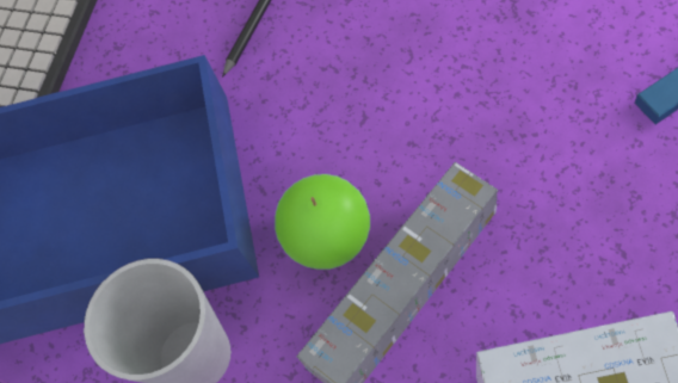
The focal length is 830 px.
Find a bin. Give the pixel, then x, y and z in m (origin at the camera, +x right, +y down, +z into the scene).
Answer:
(66, 205), at (-0.217, 0.011, 0.674)

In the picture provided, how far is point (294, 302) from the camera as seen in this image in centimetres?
61.6

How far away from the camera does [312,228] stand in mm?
572

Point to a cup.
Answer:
(156, 328)

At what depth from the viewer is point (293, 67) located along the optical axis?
0.701m

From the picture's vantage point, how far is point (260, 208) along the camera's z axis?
2.137ft

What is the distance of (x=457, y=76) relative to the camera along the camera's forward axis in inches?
26.54

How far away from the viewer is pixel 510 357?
503 mm

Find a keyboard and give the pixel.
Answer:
(22, 4)

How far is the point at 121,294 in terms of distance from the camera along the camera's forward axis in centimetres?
54.7

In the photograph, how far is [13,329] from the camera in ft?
2.024

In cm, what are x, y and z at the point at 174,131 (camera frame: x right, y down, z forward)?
(-13.4, -4.9, 68.8)

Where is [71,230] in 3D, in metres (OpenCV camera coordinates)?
(-0.210, 0.031, 0.664)

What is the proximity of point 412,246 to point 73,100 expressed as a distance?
287mm
